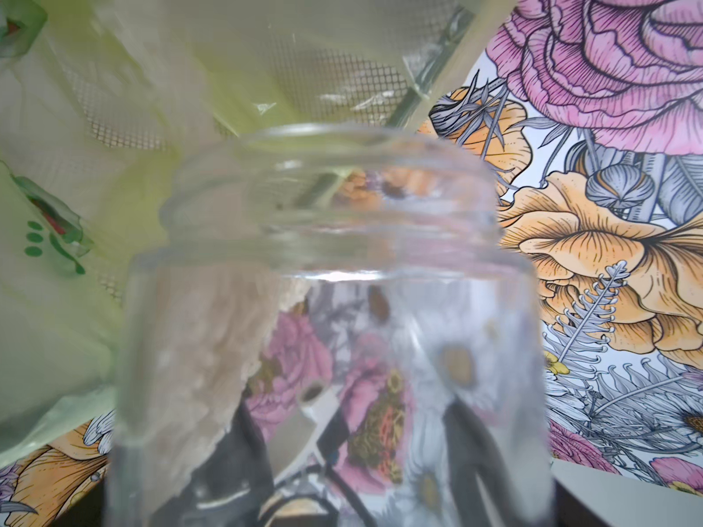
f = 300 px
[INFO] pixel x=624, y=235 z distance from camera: 36.2 cm
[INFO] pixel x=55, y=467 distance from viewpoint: 54.1 cm
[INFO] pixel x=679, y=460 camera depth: 54.6 cm
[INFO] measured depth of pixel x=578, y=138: 32.5 cm
